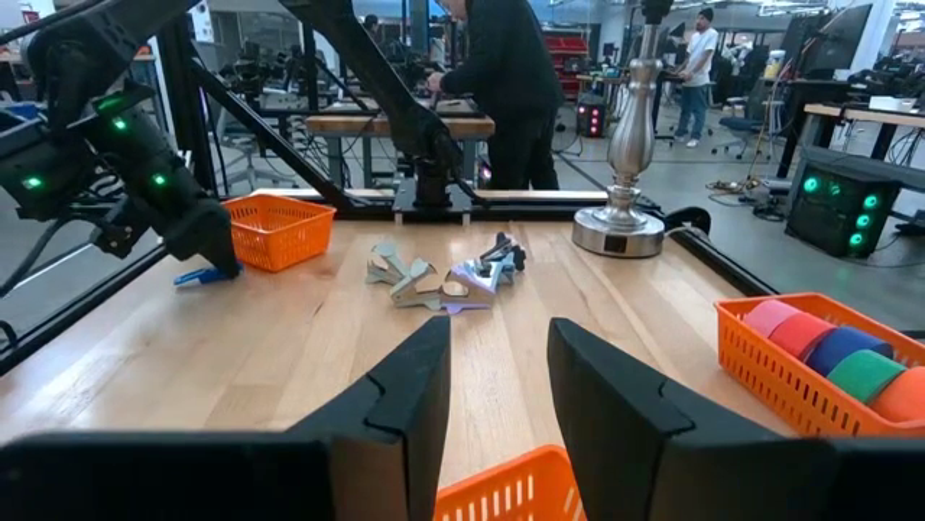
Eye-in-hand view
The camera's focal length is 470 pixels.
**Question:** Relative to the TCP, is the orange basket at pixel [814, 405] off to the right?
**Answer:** Yes.

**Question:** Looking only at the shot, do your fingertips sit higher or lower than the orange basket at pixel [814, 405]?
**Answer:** Higher.

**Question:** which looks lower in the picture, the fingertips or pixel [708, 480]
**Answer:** Pixel [708, 480].

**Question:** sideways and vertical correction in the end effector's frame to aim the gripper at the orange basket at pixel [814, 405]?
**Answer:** Right by 0.235 meters, down by 0.153 meters.

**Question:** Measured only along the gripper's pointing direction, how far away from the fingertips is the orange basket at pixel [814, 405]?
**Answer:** 0.173 meters.

